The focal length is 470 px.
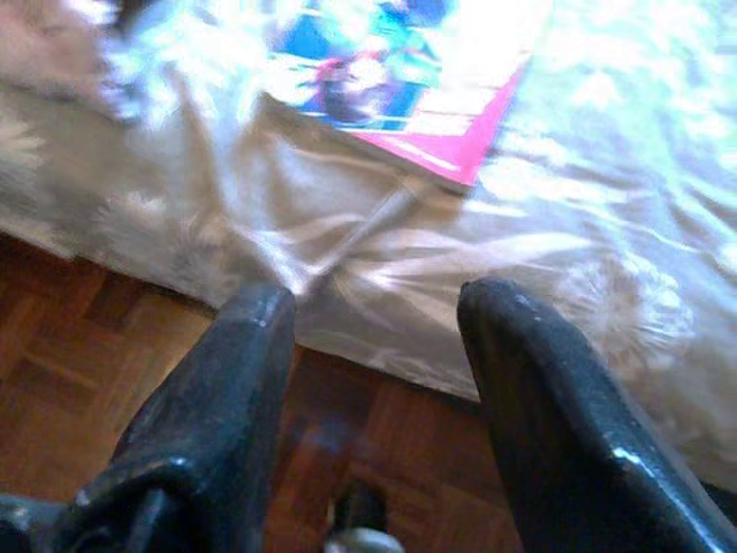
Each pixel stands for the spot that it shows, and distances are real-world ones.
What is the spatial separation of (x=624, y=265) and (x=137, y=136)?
0.35 meters

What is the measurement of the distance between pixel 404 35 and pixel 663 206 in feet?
0.71

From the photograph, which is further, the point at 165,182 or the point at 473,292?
the point at 165,182

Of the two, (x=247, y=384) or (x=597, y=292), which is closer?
(x=247, y=384)

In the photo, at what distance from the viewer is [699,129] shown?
1.093 ft

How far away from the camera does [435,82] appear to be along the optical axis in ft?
1.03

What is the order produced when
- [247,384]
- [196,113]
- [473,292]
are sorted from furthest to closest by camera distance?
[196,113]
[473,292]
[247,384]

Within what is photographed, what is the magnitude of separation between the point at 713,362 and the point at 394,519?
51.0 centimetres

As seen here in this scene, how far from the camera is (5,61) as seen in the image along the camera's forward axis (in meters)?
0.32

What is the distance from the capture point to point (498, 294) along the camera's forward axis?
0.09 metres

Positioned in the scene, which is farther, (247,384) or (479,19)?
(479,19)

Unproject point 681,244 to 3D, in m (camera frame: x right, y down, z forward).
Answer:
(0.216, -0.020, 0.316)

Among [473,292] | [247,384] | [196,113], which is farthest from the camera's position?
[196,113]

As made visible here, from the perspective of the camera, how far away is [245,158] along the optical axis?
0.32 meters

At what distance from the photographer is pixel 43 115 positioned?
1.092 feet

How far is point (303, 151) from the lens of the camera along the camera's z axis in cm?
31.3

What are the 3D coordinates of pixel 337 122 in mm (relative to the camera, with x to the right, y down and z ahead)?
(-20, -100, 308)

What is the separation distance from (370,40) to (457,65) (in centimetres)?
6.2

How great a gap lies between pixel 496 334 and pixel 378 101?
0.844 ft

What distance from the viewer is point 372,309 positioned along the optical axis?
38.0 cm

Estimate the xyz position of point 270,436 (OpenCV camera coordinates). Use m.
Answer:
(-0.016, 0.027, 0.076)

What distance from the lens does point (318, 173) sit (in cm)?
31.5

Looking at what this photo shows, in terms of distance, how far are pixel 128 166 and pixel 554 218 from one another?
31.1cm
